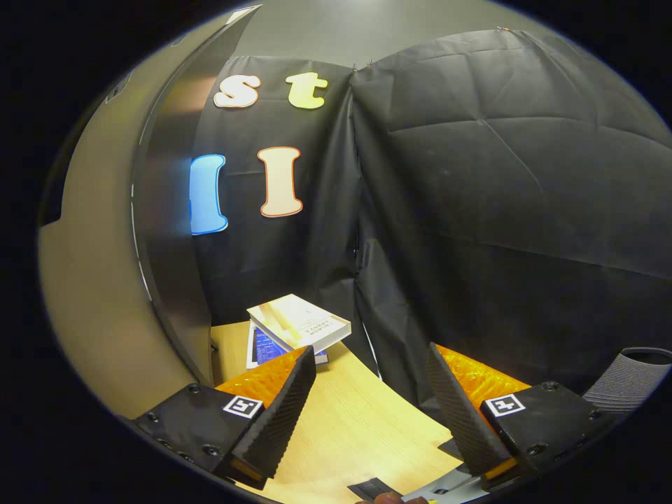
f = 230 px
Compared to point (519, 351), how much farther from the lens is point (213, 165)?
1: 146 mm
2: 210 mm
2
Compared to point (505, 191), how much farther from the lens is point (345, 172)?
1: 998 mm
2: 270 mm
3: 519 mm
3
Compared to point (432, 221), how much farther from the lens is point (294, 285)?
1: 294 mm
2: 143 mm
1
